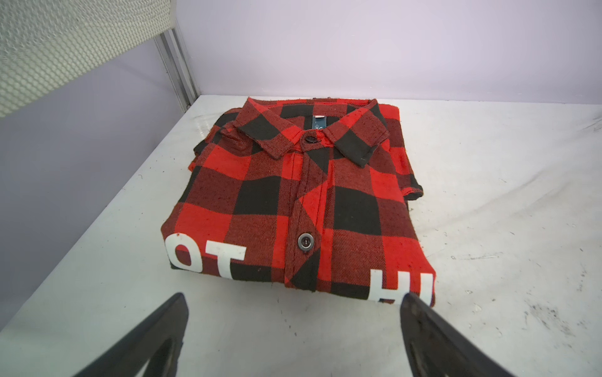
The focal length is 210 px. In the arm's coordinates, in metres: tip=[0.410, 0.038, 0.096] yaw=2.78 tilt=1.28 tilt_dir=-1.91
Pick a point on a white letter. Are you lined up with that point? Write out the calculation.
White letter: at (229, 252)
Where the gripper would land if lowered straight down: (300, 349)
Offset right in the picture ≈ -0.050 m
Offset up in the picture ≈ 0.048 m
Picture right, in the arm's axes = (cos(yaw), sin(yaw)) = (cos(2.78), sin(2.78)) = (-0.935, 0.354)
Picture up, in the arm's axes = (-sin(yaw), cos(yaw)) = (-0.354, -0.935)
Move = offset right * picture right + offset up * picture up = -0.050 * (-0.935, 0.354) + 0.048 * (-0.354, -0.935) = (0.030, -0.063) m
Goal = tip + move = (0.410, 0.038) + (0.030, -0.063) = (0.440, -0.025) m
Distance to move = sqrt(0.030^2 + (-0.063)^2) = 0.070 m
Lined up (within 0.02 m)? 0.070 >= 0.02, so no
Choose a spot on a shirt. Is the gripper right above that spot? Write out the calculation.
Shirt: at (291, 208)
Where the gripper would land if lowered straight down: (300, 349)
Offset right in the picture ≈ -0.003 m
Offset up in the picture ≈ 0.077 m
Picture right, in the arm's axes = (cos(yaw), sin(yaw)) = (cos(2.78), sin(2.78)) = (-0.935, 0.354)
Picture up, in the arm's axes = (-sin(yaw), cos(yaw)) = (-0.354, -0.935)
Move = offset right * picture right + offset up * picture up = -0.003 * (-0.935, 0.354) + 0.077 * (-0.354, -0.935) = (-0.024, -0.073) m
Goal = tip + move = (0.410, 0.038) + (-0.024, -0.073) = (0.386, -0.035) m
Distance to move = sqrt((-0.024)^2 + (-0.073)^2) = 0.077 m
Lined up (within 0.02 m)? 0.077 >= 0.02, so no
